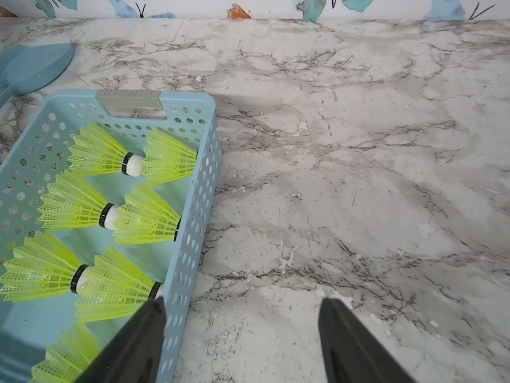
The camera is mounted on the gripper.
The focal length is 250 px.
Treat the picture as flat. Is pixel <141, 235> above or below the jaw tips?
Above
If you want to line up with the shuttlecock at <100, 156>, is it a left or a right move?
Left
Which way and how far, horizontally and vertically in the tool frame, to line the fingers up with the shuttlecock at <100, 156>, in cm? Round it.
Left 16 cm / down 3 cm
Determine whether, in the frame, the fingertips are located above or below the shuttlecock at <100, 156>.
Below
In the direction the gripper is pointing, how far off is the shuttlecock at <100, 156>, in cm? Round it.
21 cm
